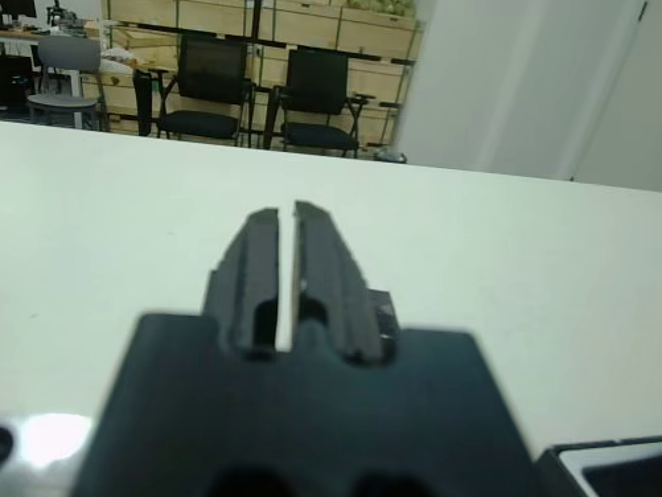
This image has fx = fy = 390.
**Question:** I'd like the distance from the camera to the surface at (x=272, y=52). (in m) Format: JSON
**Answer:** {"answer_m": 2.656}

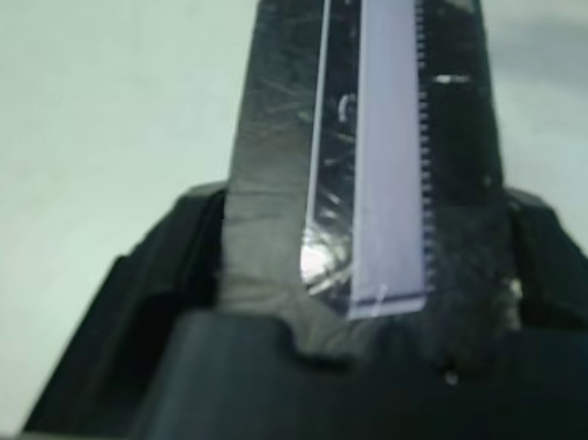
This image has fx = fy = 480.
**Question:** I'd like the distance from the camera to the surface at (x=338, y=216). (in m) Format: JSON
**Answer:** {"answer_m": 0.088}

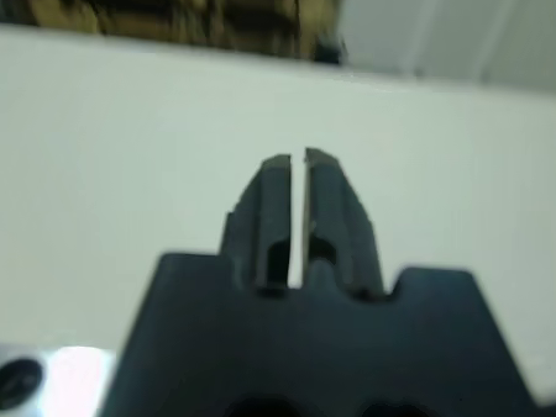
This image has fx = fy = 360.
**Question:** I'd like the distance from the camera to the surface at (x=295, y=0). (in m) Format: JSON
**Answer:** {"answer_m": 2.491}

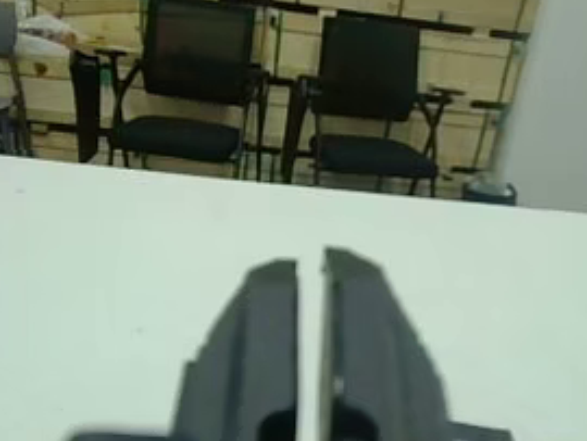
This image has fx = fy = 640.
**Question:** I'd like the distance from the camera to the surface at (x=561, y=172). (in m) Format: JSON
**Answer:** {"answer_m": 2.928}

